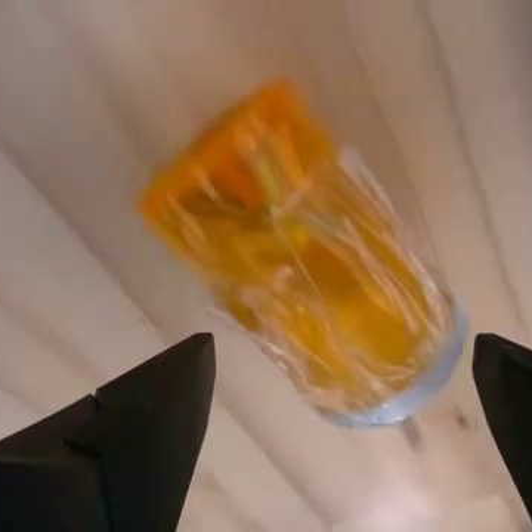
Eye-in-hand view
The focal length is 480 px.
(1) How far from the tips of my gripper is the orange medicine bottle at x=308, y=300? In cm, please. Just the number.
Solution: 1.6
